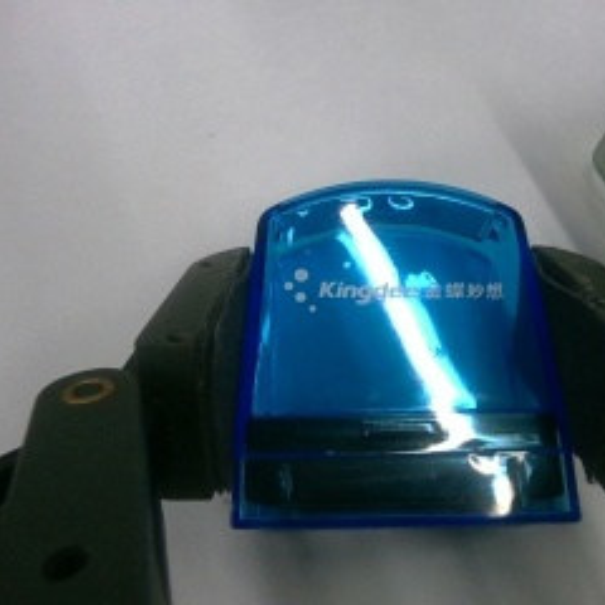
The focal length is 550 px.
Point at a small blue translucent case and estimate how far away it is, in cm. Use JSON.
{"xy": [399, 419], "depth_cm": 7.7}
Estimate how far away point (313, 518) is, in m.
0.074
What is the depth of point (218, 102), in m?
0.129
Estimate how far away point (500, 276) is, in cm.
8.6
